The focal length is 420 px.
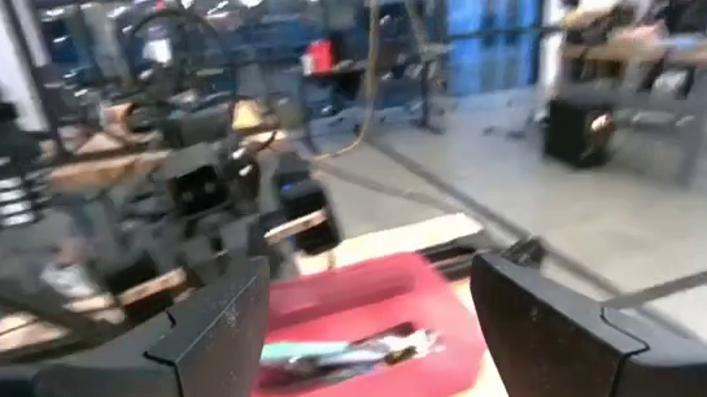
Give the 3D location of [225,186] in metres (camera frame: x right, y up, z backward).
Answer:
(-0.103, 0.010, -0.335)

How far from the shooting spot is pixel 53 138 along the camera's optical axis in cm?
146.9

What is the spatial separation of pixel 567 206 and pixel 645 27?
169.1 cm

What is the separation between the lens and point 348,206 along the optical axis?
2898mm

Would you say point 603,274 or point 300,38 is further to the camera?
point 300,38

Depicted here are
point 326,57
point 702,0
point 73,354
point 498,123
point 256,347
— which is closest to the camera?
point 256,347

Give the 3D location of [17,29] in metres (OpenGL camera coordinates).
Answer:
(-1.221, 0.615, -1.490)

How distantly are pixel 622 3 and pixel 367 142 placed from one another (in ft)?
7.881

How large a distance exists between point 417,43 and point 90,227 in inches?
154.41

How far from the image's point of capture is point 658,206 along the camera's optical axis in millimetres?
2547

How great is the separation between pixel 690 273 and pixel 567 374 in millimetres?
2411

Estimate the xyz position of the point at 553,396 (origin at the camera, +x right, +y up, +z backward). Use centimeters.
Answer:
(3.8, -3.8, -8.0)

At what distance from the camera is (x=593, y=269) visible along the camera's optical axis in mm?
2033

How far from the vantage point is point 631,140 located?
10.610ft

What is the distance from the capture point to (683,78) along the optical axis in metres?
2.907

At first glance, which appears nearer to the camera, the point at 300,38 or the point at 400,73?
the point at 300,38

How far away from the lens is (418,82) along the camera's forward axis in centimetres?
477.0

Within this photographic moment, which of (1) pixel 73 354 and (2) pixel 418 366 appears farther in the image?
(1) pixel 73 354

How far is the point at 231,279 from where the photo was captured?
0.090 metres

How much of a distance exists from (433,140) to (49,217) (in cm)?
342.2

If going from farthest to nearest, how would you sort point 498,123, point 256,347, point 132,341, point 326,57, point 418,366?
1. point 498,123
2. point 326,57
3. point 418,366
4. point 256,347
5. point 132,341

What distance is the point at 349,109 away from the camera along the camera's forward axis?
4.507m

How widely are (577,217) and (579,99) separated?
1185 mm
